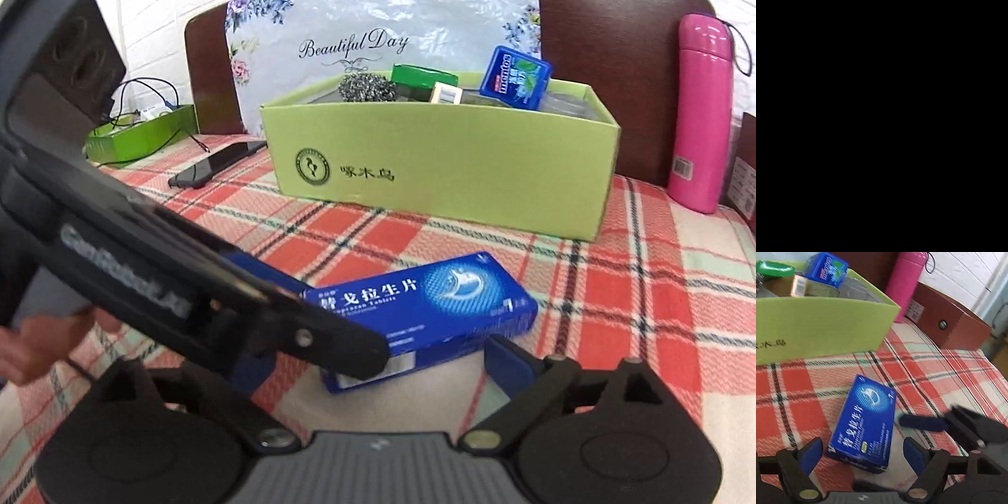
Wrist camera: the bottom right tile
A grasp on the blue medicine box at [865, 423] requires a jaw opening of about 5 cm.
